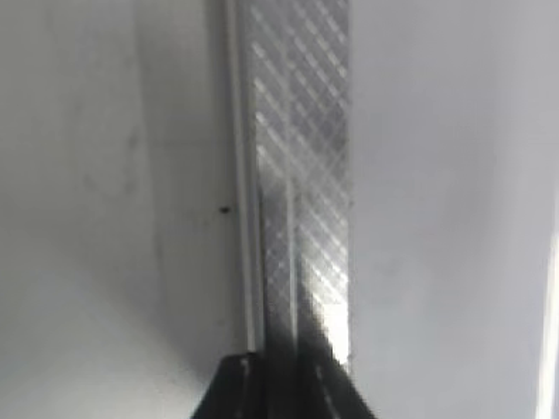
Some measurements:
What's the depth of the surface at 416,132 in this frame? Give it in inches. Return JSON. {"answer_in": 4.7}
How far from the surface at 416,132 is the surface at 262,104? Give it in inches. Return JSON. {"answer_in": 1.2}
what is distance of the surface at 232,337 to the camera
Give it in inches. Return JSON. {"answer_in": 4.8}
From the camera, how far is the surface at 488,237? Give it in inches. Return JSON. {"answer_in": 5.1}
What distance separates the surface at 334,46 from the surface at 188,364? Give it in inches. Return JSON. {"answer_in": 2.4}
Compute the norm of the vector from the surface at 232,337 to the surface at 469,115. Give it in inches. Return JSON. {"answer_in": 2.2}
